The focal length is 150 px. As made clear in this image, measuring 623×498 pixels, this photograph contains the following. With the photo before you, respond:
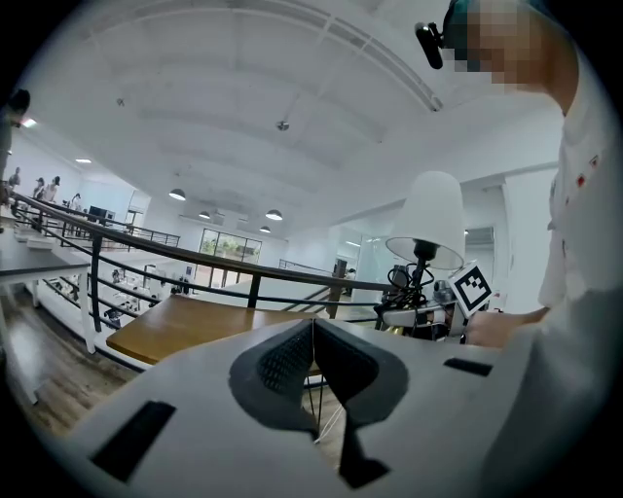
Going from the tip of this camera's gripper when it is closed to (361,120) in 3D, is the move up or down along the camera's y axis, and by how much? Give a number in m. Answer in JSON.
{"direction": "up", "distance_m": 2.282}

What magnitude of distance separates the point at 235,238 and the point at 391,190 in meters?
6.464

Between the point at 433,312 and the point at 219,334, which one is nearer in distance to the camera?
the point at 433,312

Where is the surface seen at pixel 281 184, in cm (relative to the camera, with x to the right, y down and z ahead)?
(-96.8, -214.3, 458.4)

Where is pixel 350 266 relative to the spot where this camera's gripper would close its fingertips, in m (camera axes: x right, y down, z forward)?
(1.339, 0.560, 4.747)

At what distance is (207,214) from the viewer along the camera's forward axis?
5617mm

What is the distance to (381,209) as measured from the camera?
7.203 ft

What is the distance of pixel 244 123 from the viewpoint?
2.372m

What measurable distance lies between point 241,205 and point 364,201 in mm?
5465

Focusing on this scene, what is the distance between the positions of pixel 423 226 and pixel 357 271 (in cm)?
440.3

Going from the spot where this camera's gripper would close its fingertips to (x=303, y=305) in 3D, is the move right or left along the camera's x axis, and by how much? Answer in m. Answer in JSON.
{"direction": "left", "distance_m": 0.156}

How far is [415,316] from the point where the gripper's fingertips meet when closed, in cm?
19.1

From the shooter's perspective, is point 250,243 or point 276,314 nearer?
point 276,314

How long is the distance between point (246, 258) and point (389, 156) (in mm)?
6561

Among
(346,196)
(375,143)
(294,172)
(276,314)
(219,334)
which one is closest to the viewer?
(219,334)

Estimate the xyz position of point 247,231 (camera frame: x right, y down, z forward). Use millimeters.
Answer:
(-2867, -815, 6333)

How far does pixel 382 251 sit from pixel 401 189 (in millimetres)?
2696

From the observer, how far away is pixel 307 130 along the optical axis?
2.497 metres

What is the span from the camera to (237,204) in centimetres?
593.7

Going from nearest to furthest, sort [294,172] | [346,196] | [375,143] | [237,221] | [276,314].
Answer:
[276,314] < [375,143] < [346,196] < [294,172] < [237,221]

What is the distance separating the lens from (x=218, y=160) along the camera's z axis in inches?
142.92

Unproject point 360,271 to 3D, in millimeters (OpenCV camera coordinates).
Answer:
(1525, 708, 4369)

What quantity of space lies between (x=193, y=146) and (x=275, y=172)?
99.90 inches

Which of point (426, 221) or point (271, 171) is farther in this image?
point (271, 171)

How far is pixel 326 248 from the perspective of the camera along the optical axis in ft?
12.936

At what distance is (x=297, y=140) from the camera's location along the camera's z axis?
110.02 inches

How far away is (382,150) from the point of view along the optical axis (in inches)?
85.43
